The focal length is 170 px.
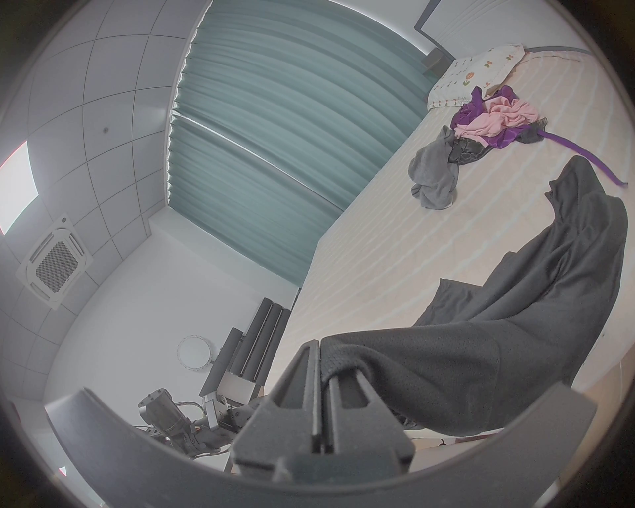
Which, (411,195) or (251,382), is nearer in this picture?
(411,195)

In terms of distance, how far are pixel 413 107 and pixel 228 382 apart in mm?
3764

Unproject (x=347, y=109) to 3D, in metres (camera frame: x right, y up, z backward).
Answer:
(0.265, 1.257, -1.206)

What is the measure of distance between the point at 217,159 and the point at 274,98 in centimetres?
100.2

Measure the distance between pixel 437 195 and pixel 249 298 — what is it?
2.833 metres

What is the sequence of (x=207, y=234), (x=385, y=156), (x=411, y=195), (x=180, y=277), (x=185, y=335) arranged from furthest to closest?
(x=207, y=234) > (x=180, y=277) > (x=185, y=335) > (x=385, y=156) > (x=411, y=195)

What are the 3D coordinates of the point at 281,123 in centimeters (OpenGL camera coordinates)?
(-34.1, 125.7, -138.2)

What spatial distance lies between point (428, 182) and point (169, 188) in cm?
337.5

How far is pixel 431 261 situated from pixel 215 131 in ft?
7.573

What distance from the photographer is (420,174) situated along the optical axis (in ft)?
1.432

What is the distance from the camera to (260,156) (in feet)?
5.376

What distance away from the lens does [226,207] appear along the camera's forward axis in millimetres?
2185

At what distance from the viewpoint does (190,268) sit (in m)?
2.406

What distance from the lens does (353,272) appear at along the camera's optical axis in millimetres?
716

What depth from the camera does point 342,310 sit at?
0.621 meters

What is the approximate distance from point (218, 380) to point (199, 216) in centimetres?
240.5

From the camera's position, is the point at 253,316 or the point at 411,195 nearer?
the point at 411,195

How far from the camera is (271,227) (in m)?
2.263

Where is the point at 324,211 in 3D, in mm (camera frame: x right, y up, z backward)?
(83, 493, -1939)

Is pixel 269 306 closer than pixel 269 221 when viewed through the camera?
No

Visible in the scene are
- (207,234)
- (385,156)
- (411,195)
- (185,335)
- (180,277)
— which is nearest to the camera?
(411,195)

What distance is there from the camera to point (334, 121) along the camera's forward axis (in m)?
1.294

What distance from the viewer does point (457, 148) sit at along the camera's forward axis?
389mm
